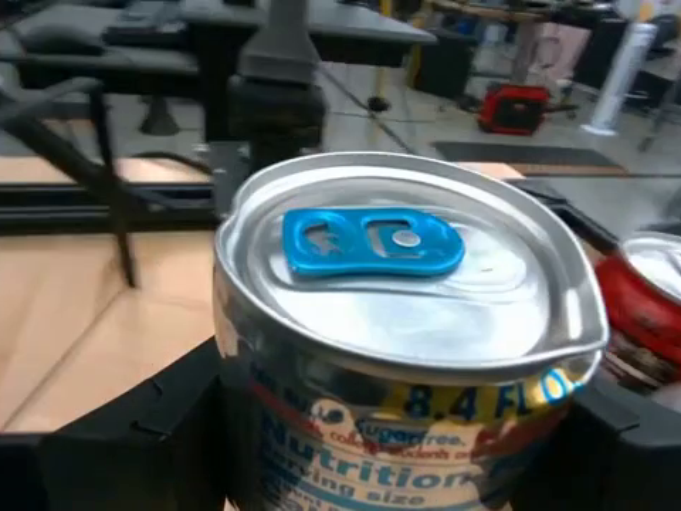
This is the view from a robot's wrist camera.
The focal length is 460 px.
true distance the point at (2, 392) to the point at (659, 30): 4.95 m
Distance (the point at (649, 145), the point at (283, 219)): 4.37 m
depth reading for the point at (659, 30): 3.87 m
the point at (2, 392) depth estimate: 0.27 m
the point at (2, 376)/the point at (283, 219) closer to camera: the point at (283, 219)
